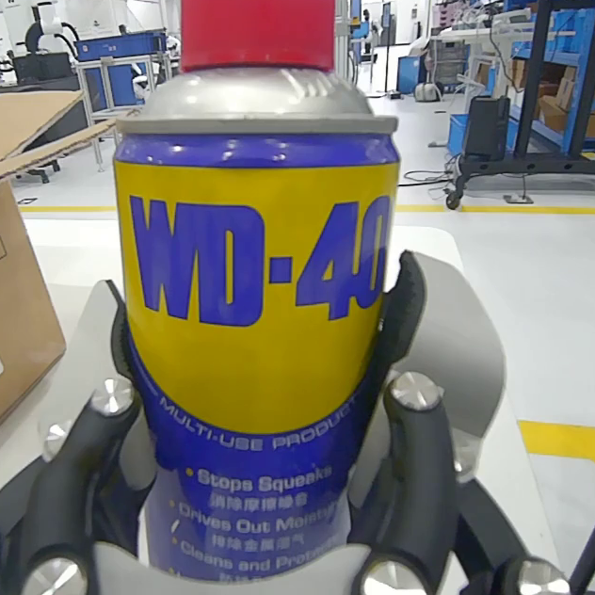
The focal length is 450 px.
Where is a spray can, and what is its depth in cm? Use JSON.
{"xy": [256, 172], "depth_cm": 7.5}
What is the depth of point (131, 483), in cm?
9.2
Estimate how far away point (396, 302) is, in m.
0.10
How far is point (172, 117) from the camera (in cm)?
7.8
